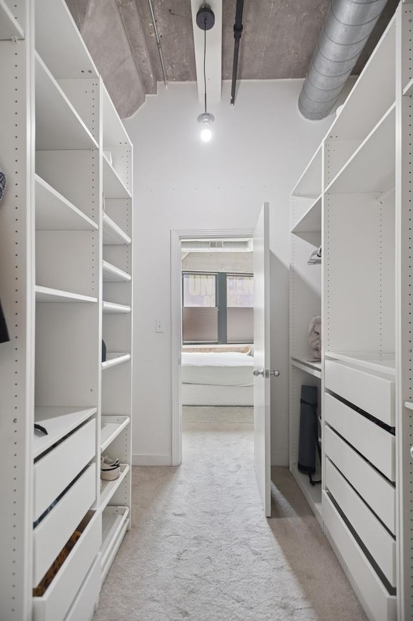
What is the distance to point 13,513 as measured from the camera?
3.10 ft

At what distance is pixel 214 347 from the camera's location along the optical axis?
22.1ft

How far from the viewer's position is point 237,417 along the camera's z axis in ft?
13.9

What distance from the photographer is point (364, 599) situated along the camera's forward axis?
1.44 meters

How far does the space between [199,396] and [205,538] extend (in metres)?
2.58

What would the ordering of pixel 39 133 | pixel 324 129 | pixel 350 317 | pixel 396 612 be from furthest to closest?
pixel 324 129
pixel 350 317
pixel 39 133
pixel 396 612

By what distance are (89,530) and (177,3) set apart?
2.82 metres

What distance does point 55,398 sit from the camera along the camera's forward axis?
1.49 metres

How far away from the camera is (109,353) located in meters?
2.12

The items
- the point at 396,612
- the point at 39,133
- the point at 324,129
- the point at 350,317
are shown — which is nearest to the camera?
the point at 396,612

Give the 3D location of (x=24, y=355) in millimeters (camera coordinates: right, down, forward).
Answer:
(-477, 118, 946)

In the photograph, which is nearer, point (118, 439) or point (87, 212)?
point (87, 212)

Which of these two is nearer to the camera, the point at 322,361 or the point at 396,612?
the point at 396,612

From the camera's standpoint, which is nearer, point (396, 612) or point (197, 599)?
point (396, 612)

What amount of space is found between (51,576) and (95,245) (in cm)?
118

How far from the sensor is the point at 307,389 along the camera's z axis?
2744 millimetres

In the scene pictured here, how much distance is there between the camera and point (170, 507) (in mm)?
2285

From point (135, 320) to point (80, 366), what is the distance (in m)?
1.48

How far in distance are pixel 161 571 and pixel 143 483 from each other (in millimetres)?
954

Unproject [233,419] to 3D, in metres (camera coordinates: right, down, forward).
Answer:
(0.32, 1.25, 4.17)

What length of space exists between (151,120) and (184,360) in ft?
9.73

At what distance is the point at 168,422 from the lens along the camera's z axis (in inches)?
116

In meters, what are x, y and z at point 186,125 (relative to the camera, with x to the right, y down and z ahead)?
(-0.16, -1.52, 2.98)
